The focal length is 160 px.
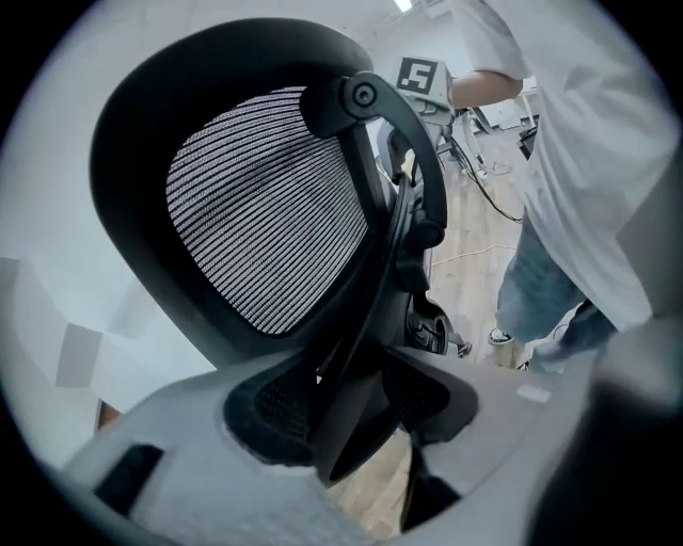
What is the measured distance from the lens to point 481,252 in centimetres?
106.6

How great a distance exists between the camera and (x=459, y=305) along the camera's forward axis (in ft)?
3.143

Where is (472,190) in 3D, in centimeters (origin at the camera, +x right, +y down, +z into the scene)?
(158.3, -100.5, 157.9)

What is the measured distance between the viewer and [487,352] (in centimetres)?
67.0

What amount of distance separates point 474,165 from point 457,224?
50.01 inches

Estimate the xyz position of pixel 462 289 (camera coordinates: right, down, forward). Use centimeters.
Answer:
(84.7, 13.6, 101.0)

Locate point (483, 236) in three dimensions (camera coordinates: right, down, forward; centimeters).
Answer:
(120.8, -30.1, 113.3)

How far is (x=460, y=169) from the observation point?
2.029 m

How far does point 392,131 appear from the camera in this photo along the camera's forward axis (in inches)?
7.80

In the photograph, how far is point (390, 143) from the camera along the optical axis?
21.0 cm

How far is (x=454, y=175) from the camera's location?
80.12 inches

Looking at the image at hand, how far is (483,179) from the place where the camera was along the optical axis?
1555mm

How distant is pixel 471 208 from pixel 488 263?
81.6 centimetres

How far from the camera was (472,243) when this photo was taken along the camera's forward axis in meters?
1.174
